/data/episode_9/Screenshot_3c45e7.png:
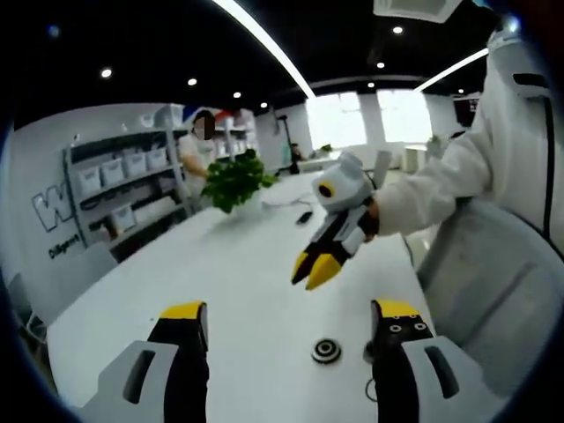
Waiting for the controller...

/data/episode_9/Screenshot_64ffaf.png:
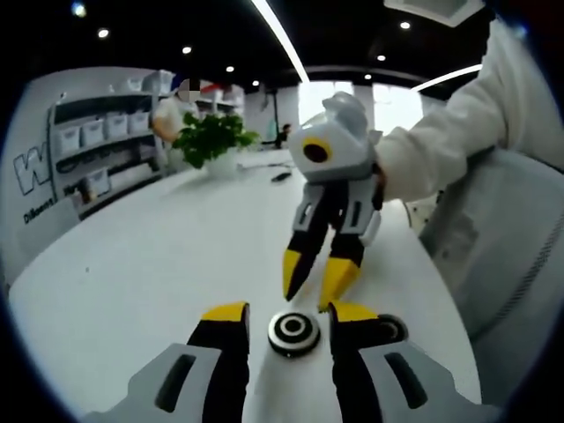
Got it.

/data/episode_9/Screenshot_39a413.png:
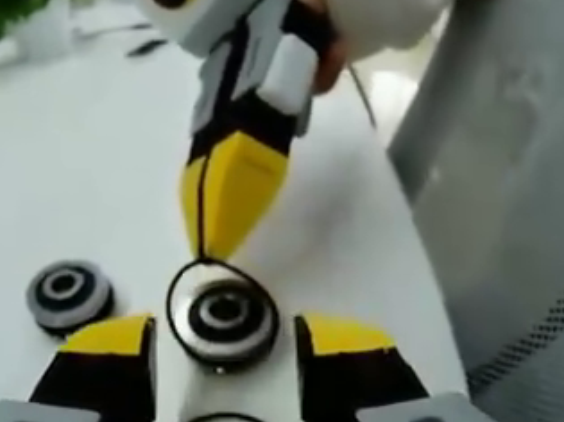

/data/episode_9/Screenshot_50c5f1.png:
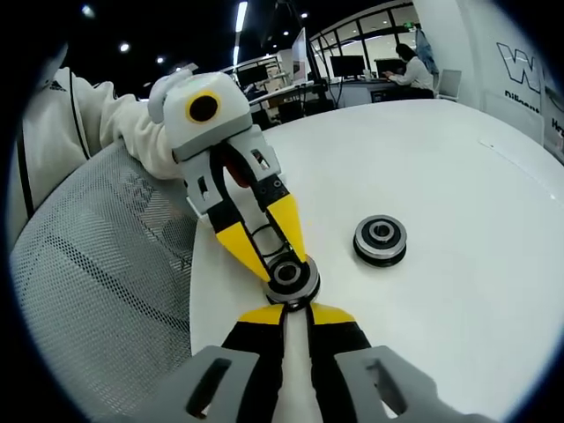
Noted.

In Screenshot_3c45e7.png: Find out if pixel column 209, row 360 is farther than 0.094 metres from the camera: yes
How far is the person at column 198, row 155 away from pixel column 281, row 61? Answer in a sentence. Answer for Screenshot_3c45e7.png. I'd say 2.16 metres.
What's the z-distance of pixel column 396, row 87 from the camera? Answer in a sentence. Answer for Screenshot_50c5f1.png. It's 1.42 metres away.
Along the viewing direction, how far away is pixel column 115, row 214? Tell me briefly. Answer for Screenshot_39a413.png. Maybe 0.23 metres.
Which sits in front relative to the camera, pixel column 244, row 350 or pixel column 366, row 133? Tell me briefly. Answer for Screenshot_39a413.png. Pixel column 244, row 350, by the look of it.
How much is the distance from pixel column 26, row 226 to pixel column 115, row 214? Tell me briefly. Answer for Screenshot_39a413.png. Around 0.07 metres, point to point.
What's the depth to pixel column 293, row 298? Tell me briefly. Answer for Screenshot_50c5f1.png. Close to 0.11 metres.
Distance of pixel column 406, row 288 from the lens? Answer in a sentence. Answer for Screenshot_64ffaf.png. It's 0.17 metres away.
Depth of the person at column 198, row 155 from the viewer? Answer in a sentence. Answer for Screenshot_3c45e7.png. I'd estimate 1.39 metres.
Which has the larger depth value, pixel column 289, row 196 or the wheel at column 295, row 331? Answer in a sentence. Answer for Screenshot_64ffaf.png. It would be pixel column 289, row 196.
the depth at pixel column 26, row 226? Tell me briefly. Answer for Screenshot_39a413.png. Estimated at 0.21 metres.
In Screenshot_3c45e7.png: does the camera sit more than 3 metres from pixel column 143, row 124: no
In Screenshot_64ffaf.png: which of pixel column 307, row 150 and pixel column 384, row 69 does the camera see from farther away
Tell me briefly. Pixel column 384, row 69, I'd say.
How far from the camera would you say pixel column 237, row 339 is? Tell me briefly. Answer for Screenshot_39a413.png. 0.14 metres from the camera.
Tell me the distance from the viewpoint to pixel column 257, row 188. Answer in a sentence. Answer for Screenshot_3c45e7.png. Pixel column 257, row 188 sits about 0.83 metres away.
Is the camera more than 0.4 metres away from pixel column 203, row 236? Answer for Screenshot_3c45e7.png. yes
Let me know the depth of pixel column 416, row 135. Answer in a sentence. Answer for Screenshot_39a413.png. Its depth is about 0.30 metres.
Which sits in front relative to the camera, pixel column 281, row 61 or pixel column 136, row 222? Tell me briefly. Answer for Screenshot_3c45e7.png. Looks like pixel column 136, row 222.
